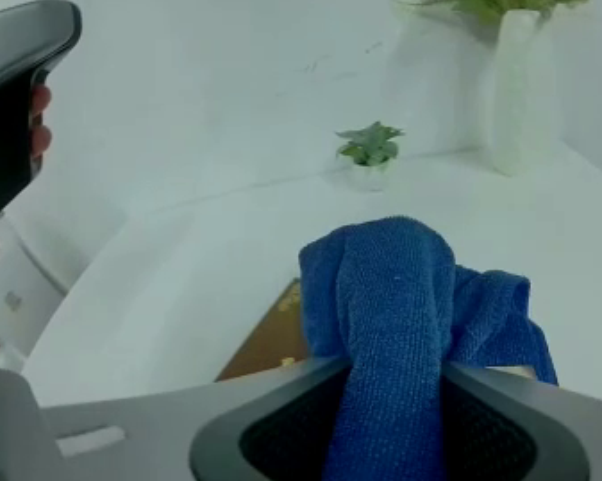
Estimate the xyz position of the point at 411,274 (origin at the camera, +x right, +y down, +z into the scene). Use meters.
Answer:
(0.042, 0.014, 0.098)

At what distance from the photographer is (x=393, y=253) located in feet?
0.344

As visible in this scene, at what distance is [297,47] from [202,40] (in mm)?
146

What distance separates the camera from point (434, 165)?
360mm

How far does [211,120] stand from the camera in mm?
438

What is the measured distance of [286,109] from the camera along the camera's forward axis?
0.402m

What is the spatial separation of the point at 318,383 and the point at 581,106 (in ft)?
1.769

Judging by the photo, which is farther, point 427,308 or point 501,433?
point 427,308

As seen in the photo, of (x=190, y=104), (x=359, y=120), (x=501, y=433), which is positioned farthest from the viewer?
(x=190, y=104)

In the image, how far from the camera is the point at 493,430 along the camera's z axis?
0.053 metres

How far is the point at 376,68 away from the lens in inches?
13.04

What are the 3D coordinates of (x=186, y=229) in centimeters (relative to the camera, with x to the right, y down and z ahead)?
(-19.2, -1.7, 46.6)

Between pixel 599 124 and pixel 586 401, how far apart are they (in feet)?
1.759

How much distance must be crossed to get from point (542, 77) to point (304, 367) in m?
0.349

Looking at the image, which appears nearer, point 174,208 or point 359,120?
point 359,120

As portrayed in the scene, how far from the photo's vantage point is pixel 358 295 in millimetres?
104

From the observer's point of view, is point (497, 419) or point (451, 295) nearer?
point (497, 419)

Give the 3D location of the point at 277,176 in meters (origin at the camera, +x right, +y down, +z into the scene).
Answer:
(-0.042, -0.110, 0.476)

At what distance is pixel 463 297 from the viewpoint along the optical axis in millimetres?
105

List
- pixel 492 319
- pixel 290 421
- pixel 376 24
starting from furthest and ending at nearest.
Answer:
pixel 376 24
pixel 492 319
pixel 290 421

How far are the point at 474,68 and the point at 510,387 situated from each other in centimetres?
41.0

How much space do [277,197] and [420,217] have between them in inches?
9.20

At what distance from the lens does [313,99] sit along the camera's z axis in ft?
1.254
